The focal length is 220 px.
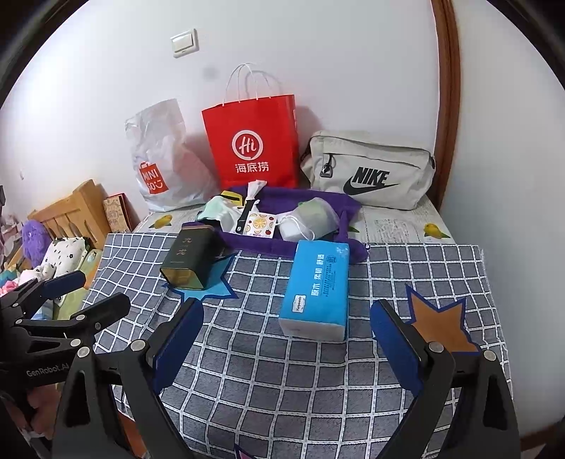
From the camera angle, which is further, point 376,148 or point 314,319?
point 376,148

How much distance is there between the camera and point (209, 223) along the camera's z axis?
1.575ft

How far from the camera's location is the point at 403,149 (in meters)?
0.47

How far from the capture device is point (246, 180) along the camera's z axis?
594 mm

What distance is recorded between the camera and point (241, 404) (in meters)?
0.22

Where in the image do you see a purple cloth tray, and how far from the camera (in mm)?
(268, 245), 419 mm

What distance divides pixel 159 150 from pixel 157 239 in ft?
0.77

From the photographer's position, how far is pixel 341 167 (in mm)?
510

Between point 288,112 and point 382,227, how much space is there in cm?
35.5

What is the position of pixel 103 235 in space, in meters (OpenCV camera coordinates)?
(-0.903, -0.025, 0.791)

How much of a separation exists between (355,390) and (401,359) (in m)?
0.20

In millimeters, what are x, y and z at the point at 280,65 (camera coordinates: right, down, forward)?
(-19, -498, 470)

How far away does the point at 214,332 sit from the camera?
1.009ft

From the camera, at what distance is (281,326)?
0.28m

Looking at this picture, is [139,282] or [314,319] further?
[139,282]

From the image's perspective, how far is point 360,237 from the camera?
1.495 ft

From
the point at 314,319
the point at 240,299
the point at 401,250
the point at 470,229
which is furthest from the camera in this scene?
the point at 470,229

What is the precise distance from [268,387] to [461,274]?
0.41 metres

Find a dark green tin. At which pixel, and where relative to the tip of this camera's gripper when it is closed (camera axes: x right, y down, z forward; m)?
(192,258), offset (-0.168, -0.005, 0.230)

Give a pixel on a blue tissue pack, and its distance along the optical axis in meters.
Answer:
[318, 288], 0.293 meters
